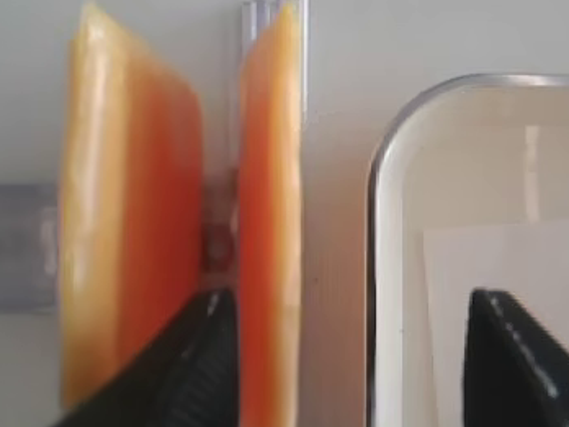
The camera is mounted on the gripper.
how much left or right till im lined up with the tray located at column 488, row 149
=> Right by 3.9 cm.
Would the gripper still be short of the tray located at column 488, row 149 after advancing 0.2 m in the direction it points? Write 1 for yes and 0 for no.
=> 0
